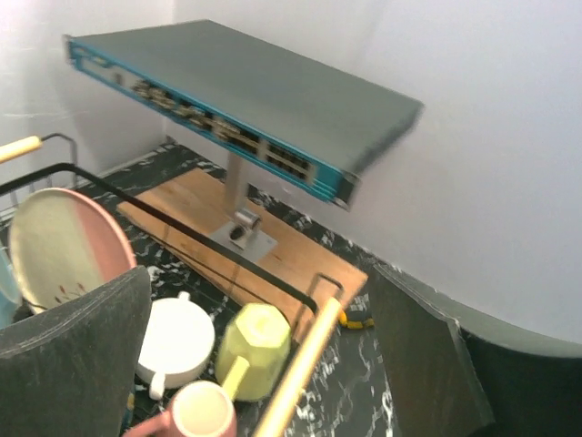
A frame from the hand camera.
Operator: For the surface at (x=3, y=45) and the surface at (x=391, y=358), which is farther from the camera?
Robot: the surface at (x=3, y=45)
Operator: How far is the surface at (x=85, y=127) from where the picture was taken? A rough figure will do.
Robot: about 77 centimeters
Operator: For my depth test, please say which of the surface at (x=494, y=252) and the surface at (x=384, y=150) is the farther object.
Robot: the surface at (x=494, y=252)
Operator: I want to know how far the surface at (x=119, y=301) is from the camera. A rough figure will do.
Robot: about 11 centimeters
Operator: Checking: how far is the surface at (x=22, y=373) from my camera right now? A rough figure will do.
Robot: about 7 centimeters
Operator: Please determine how far apart the surface at (x=119, y=301) and the surface at (x=85, y=127) are. A rough figure will do.
Robot: about 78 centimeters
